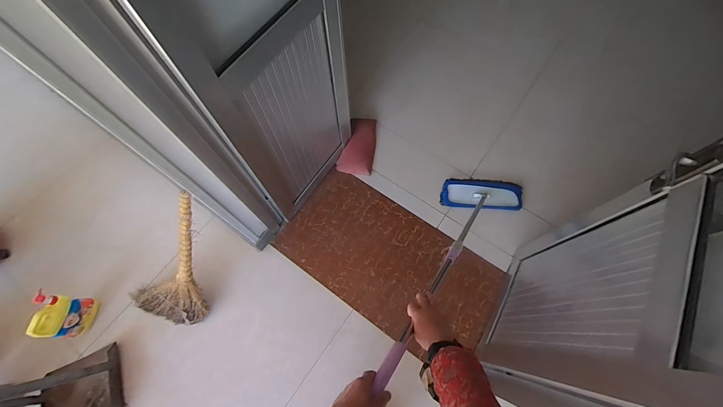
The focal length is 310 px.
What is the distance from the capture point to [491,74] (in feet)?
7.292

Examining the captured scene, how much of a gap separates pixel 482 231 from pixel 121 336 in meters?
1.706

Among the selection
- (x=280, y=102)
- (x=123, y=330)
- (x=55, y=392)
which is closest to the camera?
(x=280, y=102)

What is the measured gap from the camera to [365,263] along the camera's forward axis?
1458 mm

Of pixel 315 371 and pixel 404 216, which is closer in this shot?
pixel 315 371

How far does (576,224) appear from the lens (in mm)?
1138

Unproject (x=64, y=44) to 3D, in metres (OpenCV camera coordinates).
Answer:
(-0.452, -0.242, 0.469)

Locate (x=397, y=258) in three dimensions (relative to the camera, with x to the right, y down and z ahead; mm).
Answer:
(173, 261, 1464)

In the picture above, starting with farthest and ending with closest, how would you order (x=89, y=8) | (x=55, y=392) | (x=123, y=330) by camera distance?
(x=123, y=330) → (x=55, y=392) → (x=89, y=8)

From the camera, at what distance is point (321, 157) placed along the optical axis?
1.511m

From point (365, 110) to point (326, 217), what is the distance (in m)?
0.861

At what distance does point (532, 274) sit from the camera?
1168 millimetres

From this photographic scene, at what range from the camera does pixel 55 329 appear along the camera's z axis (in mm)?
1227

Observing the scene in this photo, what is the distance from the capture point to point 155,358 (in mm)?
1315

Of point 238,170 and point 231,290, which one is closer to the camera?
point 238,170

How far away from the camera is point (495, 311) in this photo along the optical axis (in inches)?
52.54

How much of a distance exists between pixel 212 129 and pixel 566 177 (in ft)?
4.911

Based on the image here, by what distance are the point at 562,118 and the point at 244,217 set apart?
1485 mm

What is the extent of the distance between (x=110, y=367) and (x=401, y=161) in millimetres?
1624

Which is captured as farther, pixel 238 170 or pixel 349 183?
pixel 349 183

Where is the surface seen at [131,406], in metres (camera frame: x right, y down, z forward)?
(-0.939, 0.830, 1.259)

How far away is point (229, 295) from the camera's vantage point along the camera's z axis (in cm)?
142.5

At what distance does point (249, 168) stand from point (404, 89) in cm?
105.0
